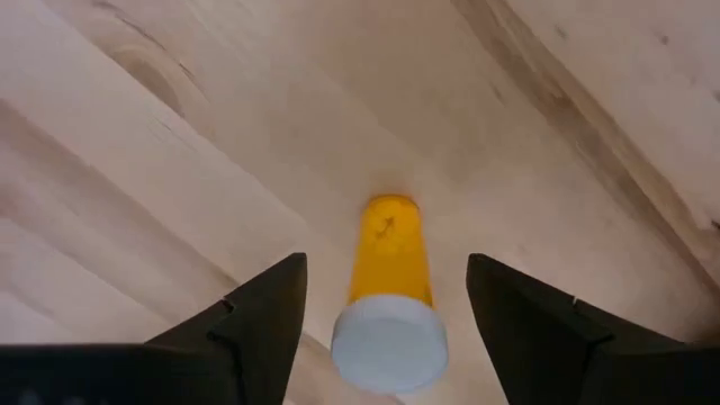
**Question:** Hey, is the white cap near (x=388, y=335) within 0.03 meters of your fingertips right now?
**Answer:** no

